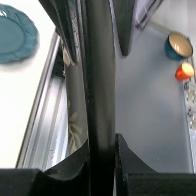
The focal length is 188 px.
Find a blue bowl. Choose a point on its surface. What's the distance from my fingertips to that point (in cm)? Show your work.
Where the fingertips would meet: pixel (107, 136), depth ≈ 14.9 cm
Blue bowl: pixel (179, 47), depth ≈ 73.1 cm
Forward = object depth - fingertip depth = 73.1 - 14.9 = 58.2 cm
Right of the fingertips ≈ 25.7 cm
Down from the fingertips ≈ -27.9 cm
Total distance = √(forward² + right² + down²) = √(58.2² + 25.7² + (-27.9)²) = 69.5 cm
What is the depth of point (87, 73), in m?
0.081
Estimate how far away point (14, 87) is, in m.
0.478
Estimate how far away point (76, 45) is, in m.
0.140
